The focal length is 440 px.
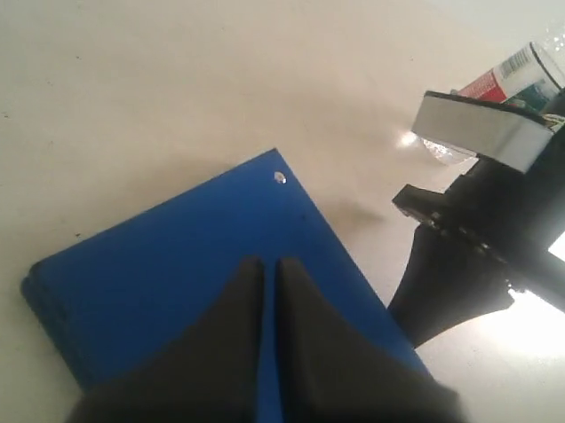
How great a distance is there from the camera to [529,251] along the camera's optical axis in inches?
8.22

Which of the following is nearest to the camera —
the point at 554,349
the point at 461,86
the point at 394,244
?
the point at 394,244

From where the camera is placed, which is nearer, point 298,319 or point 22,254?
point 298,319

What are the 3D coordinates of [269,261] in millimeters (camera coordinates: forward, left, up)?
(221, 6, -25)

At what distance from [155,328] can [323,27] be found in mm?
359

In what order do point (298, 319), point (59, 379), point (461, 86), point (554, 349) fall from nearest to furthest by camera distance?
point (298, 319) < point (59, 379) < point (554, 349) < point (461, 86)

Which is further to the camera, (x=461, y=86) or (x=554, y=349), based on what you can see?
(x=461, y=86)

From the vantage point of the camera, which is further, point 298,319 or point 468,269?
point 468,269

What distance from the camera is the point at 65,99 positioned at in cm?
22.2

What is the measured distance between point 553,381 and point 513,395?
0.246ft

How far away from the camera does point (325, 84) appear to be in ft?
1.26

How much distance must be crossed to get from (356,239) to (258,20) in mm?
203

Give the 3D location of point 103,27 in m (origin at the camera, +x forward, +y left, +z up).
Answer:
(0.259, 0.107, 0.111)

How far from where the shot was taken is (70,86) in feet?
0.74

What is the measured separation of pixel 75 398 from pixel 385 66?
435 millimetres

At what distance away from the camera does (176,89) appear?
0.27 m

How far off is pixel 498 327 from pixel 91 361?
332mm

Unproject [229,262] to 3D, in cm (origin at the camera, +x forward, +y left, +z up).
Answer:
(20.7, 2.5, -2.4)

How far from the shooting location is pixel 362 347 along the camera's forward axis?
7.6 cm

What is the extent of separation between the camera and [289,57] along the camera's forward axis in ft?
1.21

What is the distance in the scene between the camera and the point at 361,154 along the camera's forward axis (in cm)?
36.8

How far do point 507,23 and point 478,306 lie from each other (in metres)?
0.73

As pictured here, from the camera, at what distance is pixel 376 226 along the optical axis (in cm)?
33.4
